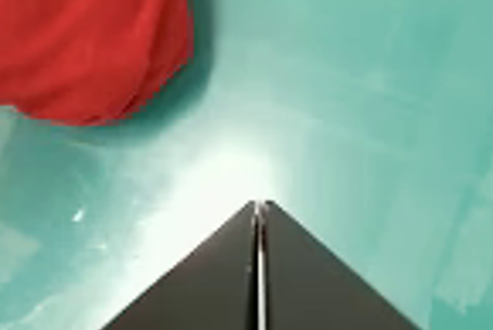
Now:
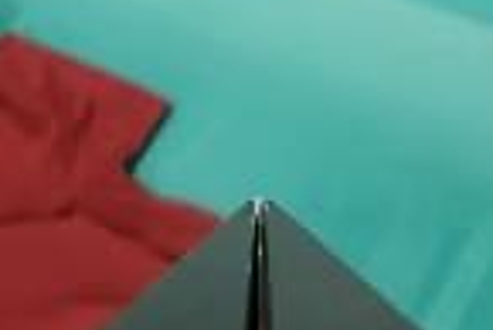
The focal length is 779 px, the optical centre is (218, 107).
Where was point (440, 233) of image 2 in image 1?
[473, 44]
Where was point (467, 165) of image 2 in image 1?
out of view
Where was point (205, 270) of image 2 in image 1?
on the gripper
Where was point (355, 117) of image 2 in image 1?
out of view
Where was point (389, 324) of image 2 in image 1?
on the gripper
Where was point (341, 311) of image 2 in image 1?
on the gripper
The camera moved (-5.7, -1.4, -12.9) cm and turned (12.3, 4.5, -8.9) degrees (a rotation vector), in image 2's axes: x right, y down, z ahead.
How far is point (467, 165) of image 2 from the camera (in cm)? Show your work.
Same point in image 1: out of view, so can't triangulate
Estimated depth ≈ 56.0 cm
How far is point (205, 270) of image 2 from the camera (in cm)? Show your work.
Same point in image 1: it moves with the camera, so can't triangulate
Estimated depth ≈ 13.0 cm
